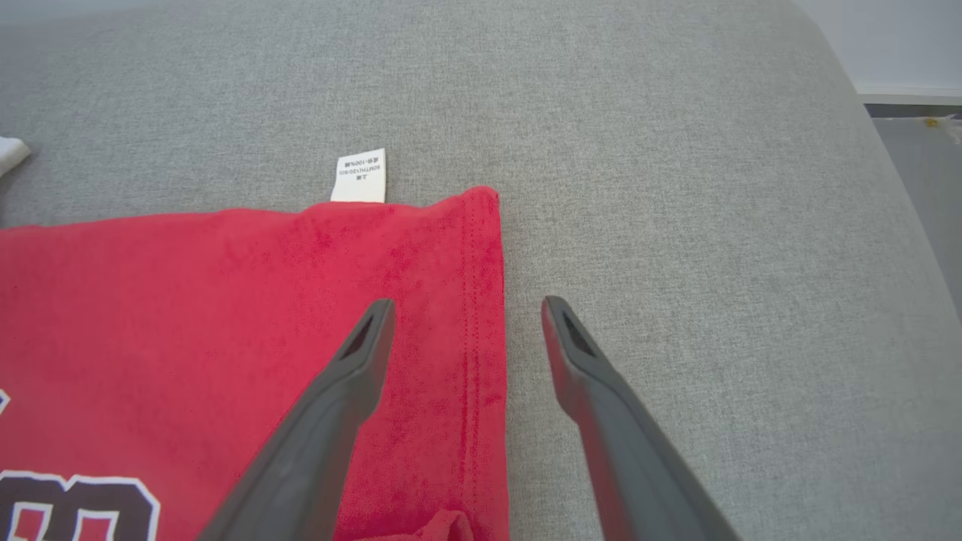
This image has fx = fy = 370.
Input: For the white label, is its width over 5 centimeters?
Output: nope
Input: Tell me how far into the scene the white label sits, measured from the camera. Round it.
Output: 19 centimeters
